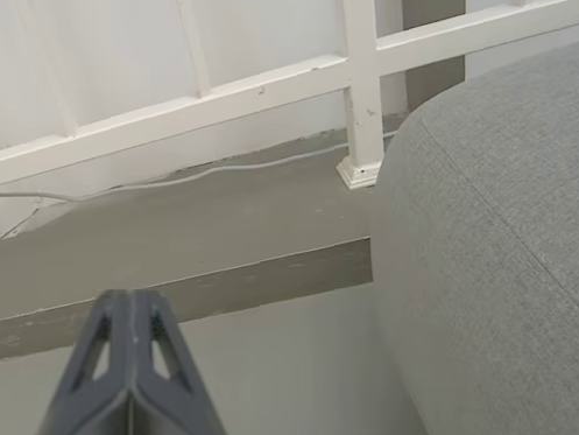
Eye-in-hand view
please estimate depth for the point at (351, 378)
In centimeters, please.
67.4 cm

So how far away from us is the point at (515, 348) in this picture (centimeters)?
32.4 cm

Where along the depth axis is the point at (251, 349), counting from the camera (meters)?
0.726 m

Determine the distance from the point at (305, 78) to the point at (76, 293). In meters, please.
0.419 m

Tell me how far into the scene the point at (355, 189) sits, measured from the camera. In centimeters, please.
86.3 cm

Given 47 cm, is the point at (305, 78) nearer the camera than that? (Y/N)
N

